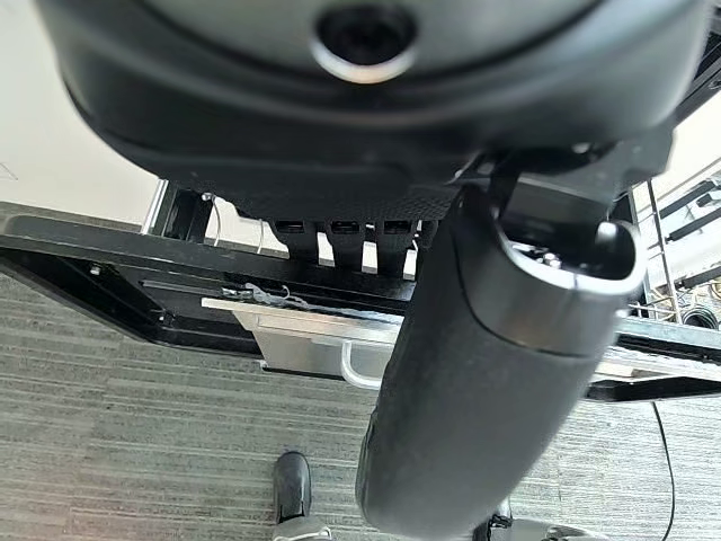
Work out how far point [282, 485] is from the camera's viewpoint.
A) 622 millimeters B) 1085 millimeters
A
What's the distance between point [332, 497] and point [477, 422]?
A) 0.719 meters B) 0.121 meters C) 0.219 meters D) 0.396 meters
A
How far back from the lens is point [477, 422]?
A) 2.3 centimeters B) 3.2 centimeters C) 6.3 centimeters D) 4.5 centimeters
C
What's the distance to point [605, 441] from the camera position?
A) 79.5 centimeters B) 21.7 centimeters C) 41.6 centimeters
A
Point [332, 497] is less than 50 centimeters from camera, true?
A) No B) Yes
A
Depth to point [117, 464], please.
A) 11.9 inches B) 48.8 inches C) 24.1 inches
C
